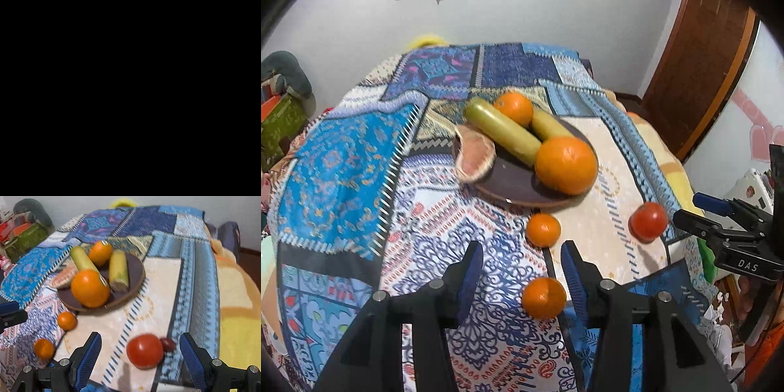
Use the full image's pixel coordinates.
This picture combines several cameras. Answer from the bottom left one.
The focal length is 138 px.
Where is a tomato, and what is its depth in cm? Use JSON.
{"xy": [145, 351], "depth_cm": 15.8}
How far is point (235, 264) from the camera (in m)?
0.29
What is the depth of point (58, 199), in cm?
97.8
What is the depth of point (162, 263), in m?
0.31
